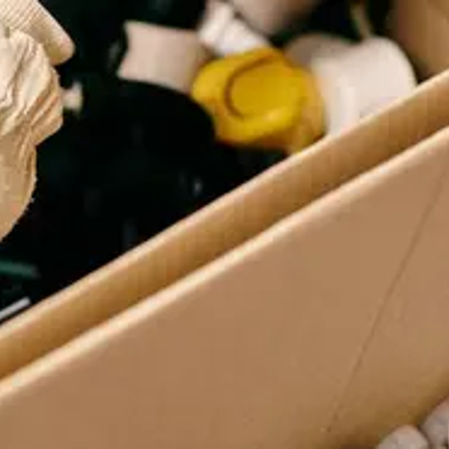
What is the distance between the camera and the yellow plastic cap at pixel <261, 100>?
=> approx. 985 millimeters
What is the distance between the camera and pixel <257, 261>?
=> approx. 704 millimeters
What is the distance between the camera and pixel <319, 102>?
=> approx. 988 millimeters
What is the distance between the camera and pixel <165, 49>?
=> approx. 979 millimeters
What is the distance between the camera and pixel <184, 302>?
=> approx. 693 millimeters
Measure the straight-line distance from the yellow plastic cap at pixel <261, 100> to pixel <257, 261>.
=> approx. 294 millimeters
